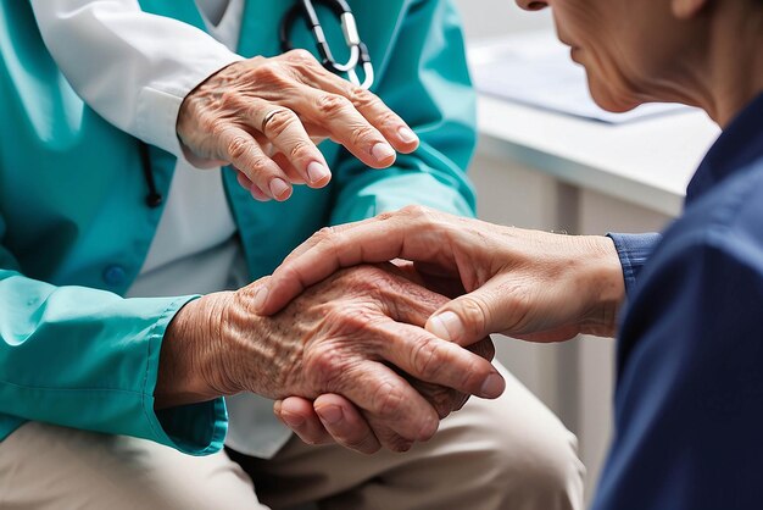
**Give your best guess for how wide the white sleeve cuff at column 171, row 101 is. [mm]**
About 80 mm, judging by the image.

